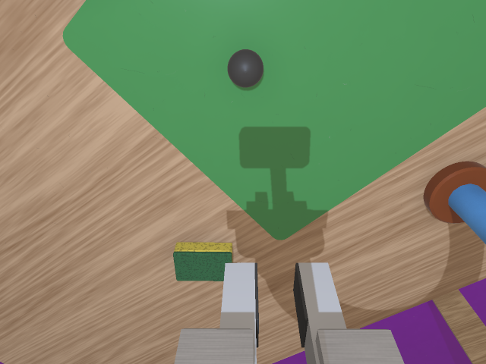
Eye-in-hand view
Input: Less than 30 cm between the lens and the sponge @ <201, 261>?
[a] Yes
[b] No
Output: b
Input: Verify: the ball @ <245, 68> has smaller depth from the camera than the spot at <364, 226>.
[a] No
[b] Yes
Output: b
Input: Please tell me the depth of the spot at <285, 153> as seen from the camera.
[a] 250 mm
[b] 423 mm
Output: b
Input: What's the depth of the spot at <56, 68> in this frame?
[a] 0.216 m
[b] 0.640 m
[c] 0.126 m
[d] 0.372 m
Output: d
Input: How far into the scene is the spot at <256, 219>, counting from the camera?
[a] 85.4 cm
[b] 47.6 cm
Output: b
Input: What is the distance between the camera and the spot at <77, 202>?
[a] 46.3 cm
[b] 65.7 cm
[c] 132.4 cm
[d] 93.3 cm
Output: a
